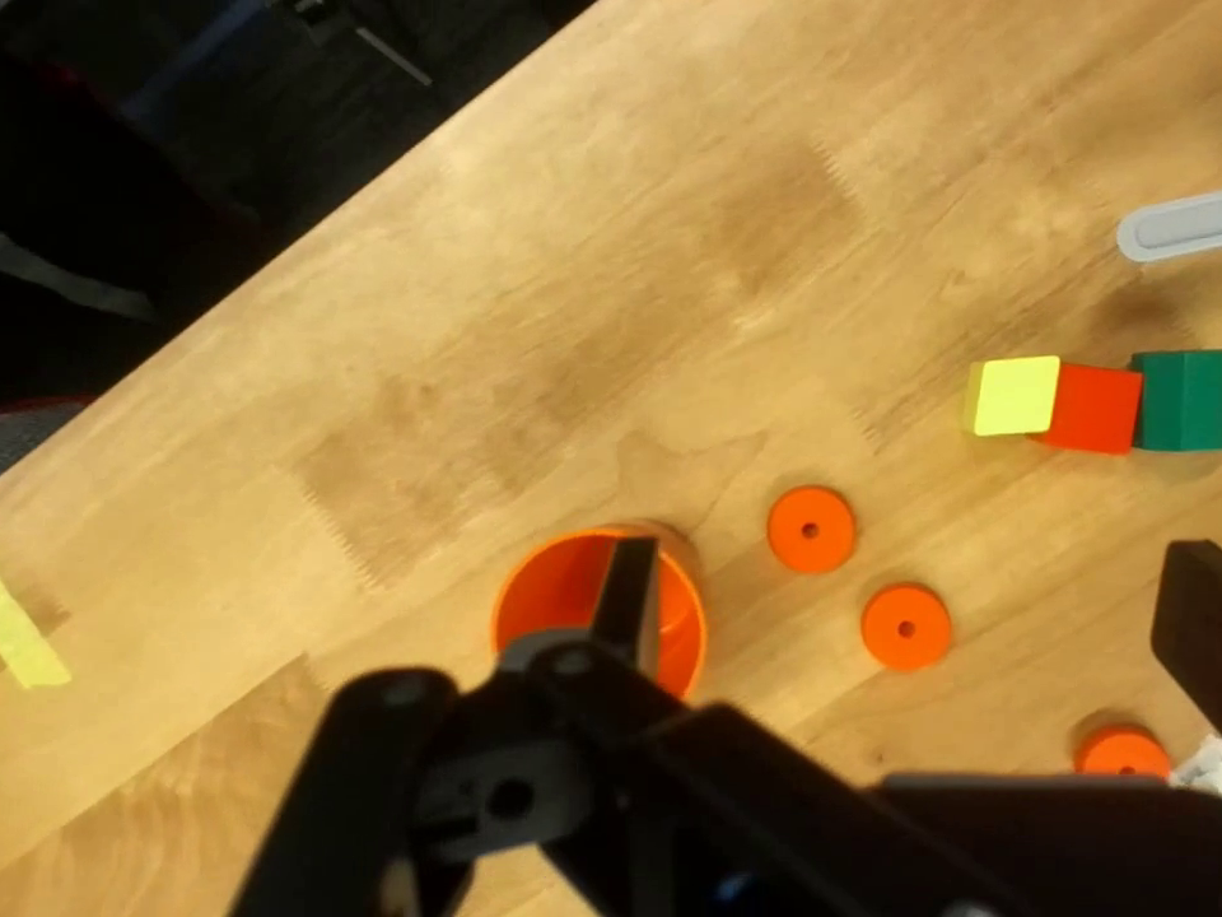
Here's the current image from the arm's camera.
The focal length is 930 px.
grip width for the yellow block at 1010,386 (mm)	32
